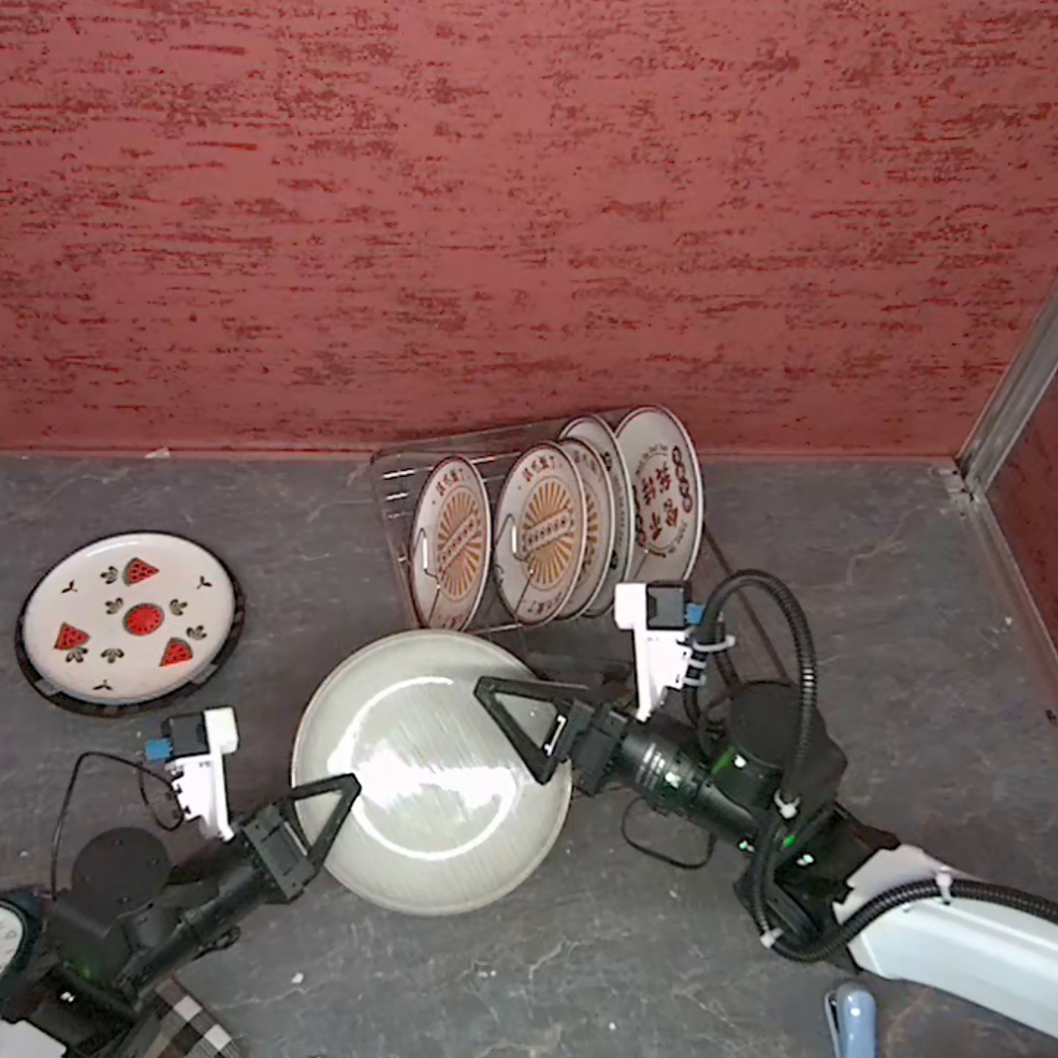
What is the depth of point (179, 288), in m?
1.097
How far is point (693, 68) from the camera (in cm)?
91.6
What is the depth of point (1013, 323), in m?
1.145
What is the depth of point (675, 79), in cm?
92.8
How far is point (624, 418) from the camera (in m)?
1.086
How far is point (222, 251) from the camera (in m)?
1.069
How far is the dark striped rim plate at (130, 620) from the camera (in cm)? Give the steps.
Edges: (12, 620), (248, 620)
True size ≈ 23.7 cm
Apparent size = 248 - 12 = 236 px
Focal length ≈ 1060 px
Distance = focal length × true size / apparent size = 1060 × 23.7 / 236 = 106.4 cm
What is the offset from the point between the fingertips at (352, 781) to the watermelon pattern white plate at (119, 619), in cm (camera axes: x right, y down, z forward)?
-25.7, -10.4, 29.1
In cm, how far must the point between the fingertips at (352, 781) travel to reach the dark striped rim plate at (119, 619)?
40.2
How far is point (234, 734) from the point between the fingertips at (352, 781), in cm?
10.0
